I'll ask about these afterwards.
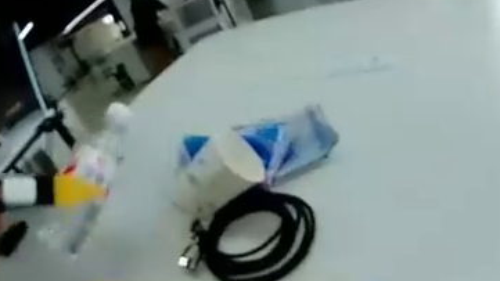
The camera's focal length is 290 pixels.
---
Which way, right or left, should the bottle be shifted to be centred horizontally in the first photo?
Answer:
right
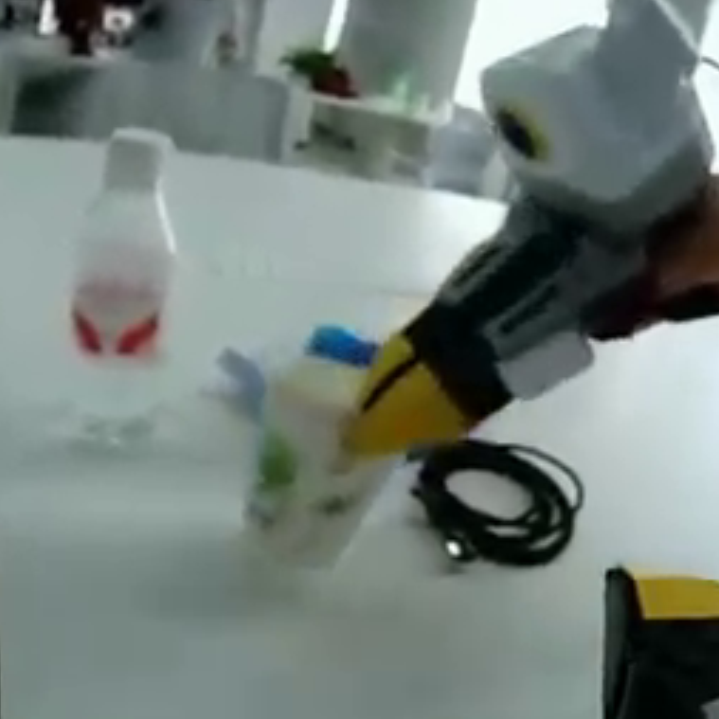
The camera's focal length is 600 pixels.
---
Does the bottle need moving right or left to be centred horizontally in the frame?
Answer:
right
